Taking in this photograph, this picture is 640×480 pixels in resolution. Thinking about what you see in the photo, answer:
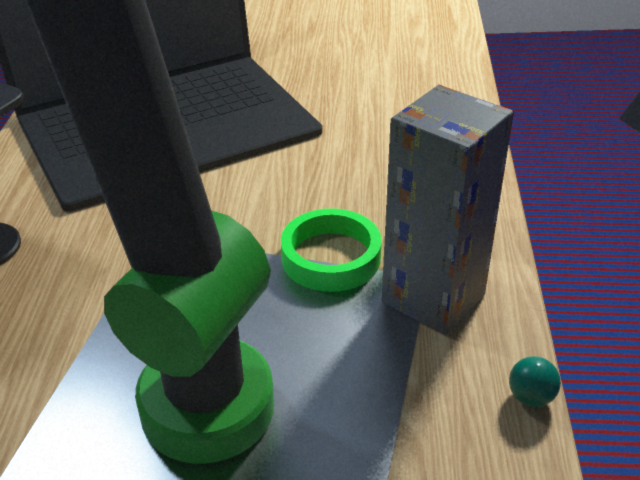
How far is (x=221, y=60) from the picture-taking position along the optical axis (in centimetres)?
108.6

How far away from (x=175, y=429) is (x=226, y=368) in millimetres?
59

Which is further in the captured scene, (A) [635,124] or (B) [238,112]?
(B) [238,112]

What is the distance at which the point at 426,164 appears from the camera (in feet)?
2.050

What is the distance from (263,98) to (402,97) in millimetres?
176

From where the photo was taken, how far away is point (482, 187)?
64.2 centimetres

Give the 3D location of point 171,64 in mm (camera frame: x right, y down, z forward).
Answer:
(-191, -226, 1054)

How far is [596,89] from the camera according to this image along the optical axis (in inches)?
115.88

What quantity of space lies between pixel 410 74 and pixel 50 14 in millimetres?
711

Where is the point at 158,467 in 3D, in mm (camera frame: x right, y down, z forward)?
(-121, 171, 613)

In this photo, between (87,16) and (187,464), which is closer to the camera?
(87,16)

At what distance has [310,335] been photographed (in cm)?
71.7

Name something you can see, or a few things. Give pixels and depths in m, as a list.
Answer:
- ball [534,381]: 0.629 m

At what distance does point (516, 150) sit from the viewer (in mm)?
2643

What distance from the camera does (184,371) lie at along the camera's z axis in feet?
1.813

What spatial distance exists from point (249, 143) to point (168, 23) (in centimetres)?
21.4

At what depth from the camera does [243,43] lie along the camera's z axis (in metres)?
1.089
